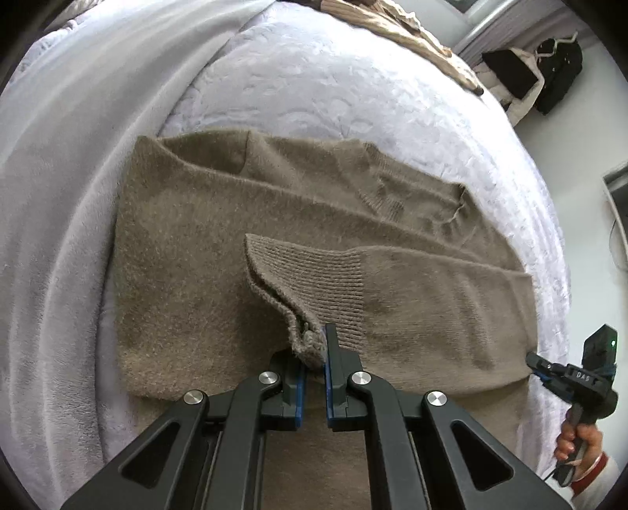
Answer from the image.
### The surface at (x=344, y=174): how much farther than the surface at (x=129, y=372) in millimetres? Just the number.
92

### In the actual world, the fuzzy taupe-brown knitted sweater @ (x=220, y=251) is how far from the pale lavender plush bed cover @ (x=314, y=79) in millimetres? Just the number.
237

### What's the 3D distance the surface at (x=344, y=174) to the surface at (x=129, y=372) in millimetres? Just the number.
204

### Checking: how far is the pale lavender plush bed cover @ (x=314, y=79) from my camera right now in millimetres? Just the number.
223

### Which one is closer to the lens, the fuzzy taupe-brown knitted sweater @ (x=220, y=251) or the surface at (x=284, y=151), in this image?
fuzzy taupe-brown knitted sweater @ (x=220, y=251)

